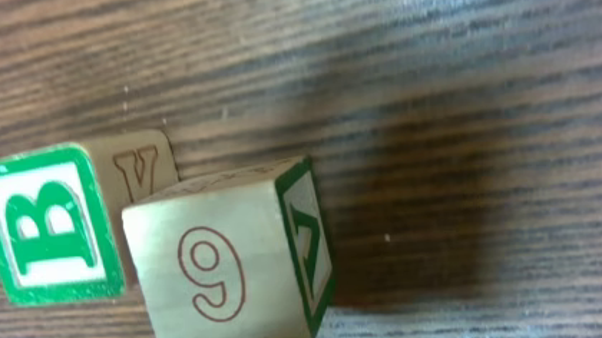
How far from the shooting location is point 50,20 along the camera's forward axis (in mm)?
111

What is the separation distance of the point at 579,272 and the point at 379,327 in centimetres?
4.3

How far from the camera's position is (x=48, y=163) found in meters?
0.083

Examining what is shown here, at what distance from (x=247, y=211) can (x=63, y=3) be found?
2.94 inches

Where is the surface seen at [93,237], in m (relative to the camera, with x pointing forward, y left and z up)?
(0.083, 0.038, -0.013)

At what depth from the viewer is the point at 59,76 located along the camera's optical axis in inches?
4.44

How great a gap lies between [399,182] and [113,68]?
0.234 ft

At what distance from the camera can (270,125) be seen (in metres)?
0.104

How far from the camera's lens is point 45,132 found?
0.382 feet

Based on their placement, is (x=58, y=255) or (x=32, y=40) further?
(x=32, y=40)

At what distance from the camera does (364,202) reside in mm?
103

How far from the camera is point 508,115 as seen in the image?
0.094 meters

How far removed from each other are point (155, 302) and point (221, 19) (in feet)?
0.201

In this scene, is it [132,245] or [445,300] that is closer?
[132,245]

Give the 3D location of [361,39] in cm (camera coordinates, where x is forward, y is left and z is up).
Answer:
(9.7, -1.2, 2.6)

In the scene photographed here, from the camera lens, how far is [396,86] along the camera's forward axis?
0.097m

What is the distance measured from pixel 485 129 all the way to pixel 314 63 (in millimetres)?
37

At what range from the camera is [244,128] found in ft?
0.346

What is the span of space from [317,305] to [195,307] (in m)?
0.022

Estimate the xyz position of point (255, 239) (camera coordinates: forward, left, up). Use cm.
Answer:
(7.6, 0.8, -1.2)
